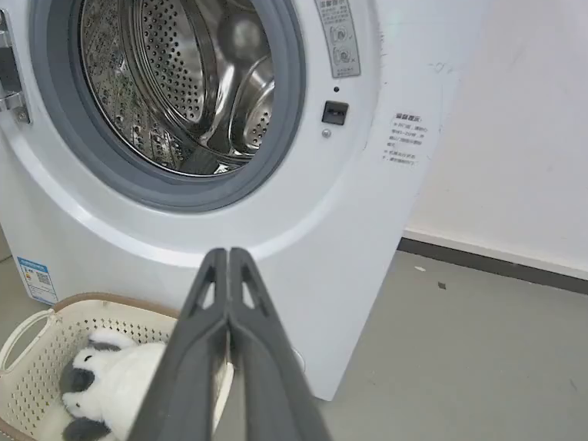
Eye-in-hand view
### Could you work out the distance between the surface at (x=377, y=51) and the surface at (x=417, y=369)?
Around 59.9 cm.

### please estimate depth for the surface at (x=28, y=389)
Around 46.1 cm.

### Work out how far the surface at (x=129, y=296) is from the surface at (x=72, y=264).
Around 11.2 cm.

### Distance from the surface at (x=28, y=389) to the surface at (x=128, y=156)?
Around 36.9 cm.

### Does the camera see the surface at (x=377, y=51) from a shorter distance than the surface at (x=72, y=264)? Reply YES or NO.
YES.

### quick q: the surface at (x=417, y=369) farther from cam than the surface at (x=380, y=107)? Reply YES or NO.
YES.

